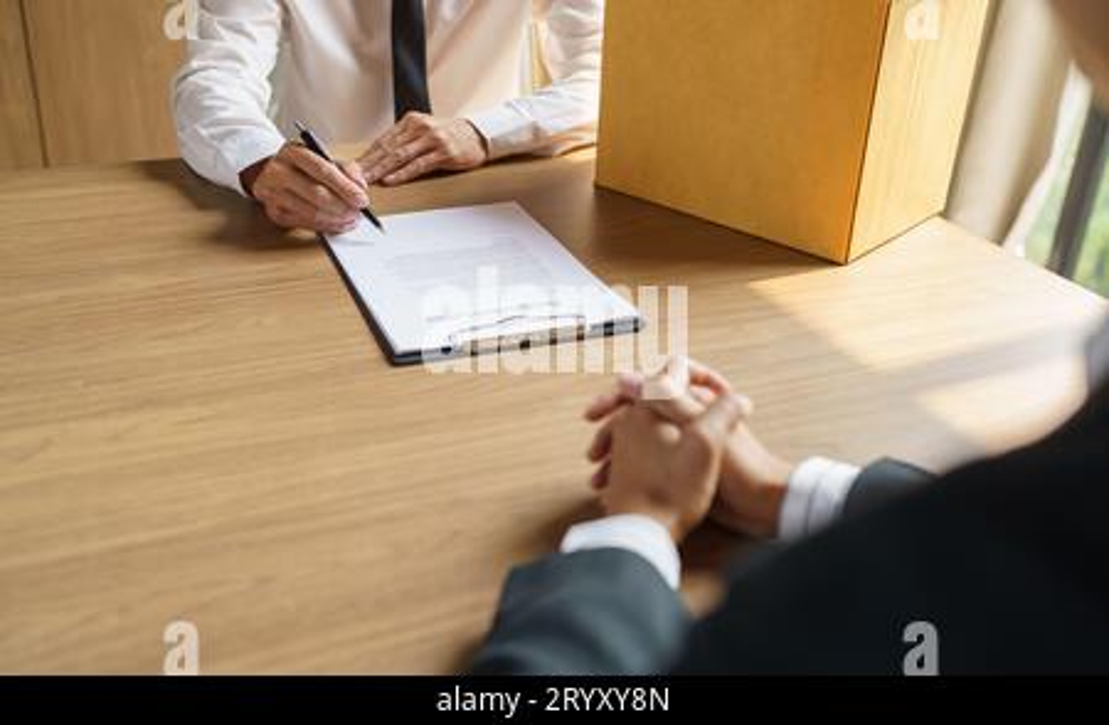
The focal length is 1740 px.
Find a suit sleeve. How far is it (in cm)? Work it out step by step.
Location: (585, 620)
Edges: (489, 634), (683, 607)
Span in the image = √((683 − 489)² + (634 − 607)²) = 196 px
Physical span ≈ 12.4 cm
Distance = focal length × physical span / span in the image = 1740 × 12.4 / 196 = 110.1 cm
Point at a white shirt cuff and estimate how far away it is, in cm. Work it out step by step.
Location: (629, 541)
Edges: (568, 531), (681, 561)
Span in the image = √((681 − 568)² + (561 − 531)²) = 117 px
Physical span ≈ 7.9 cm
Distance = focal length × physical span / span in the image = 1740 × 7.9 / 117 = 117.5 cm
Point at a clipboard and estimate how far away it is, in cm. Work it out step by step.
Location: (486, 324)
Edges: (331, 260), (641, 319)
Span in the image = √((641 − 331)² + (319 − 260)²) = 316 px
Physical span ≈ 27.0 cm
Distance = focal length × physical span / span in the image = 1740 × 27.0 / 316 = 148.7 cm
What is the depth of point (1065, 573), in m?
0.855
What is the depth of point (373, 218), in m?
1.637
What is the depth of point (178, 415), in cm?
132.2
